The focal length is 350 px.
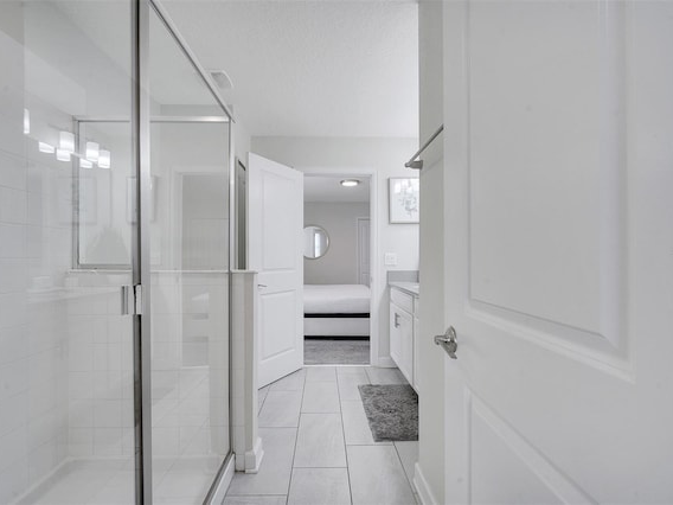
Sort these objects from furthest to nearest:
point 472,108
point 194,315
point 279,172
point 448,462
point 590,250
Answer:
point 279,172
point 194,315
point 448,462
point 472,108
point 590,250

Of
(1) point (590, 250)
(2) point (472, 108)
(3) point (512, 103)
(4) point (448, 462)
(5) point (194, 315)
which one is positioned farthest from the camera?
(5) point (194, 315)

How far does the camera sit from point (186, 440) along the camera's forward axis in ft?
4.56

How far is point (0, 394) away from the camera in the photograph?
0.79 metres

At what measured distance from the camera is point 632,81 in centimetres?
38

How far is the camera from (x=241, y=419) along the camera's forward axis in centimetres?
186

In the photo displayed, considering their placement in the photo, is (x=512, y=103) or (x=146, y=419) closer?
(x=512, y=103)

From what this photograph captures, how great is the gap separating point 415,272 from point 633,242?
329 cm

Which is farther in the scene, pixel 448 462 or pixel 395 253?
pixel 395 253

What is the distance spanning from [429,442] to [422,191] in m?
1.14

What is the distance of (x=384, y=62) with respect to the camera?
2.28 metres

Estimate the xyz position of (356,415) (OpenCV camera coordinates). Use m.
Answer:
(0.14, 1.17, 2.52)

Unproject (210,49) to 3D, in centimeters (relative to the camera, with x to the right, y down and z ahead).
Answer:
(-79, -126, 218)

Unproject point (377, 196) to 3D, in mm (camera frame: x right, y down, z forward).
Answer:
(420, -579, 3614)

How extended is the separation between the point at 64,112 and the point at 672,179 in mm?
1254

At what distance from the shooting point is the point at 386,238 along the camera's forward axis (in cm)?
368

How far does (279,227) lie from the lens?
3.27 metres

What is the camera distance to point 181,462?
1342mm

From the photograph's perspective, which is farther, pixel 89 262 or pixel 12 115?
pixel 89 262

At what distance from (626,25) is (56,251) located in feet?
3.89

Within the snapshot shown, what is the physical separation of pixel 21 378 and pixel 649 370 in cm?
120

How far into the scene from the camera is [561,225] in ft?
1.60

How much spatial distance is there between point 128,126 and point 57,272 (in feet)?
1.52
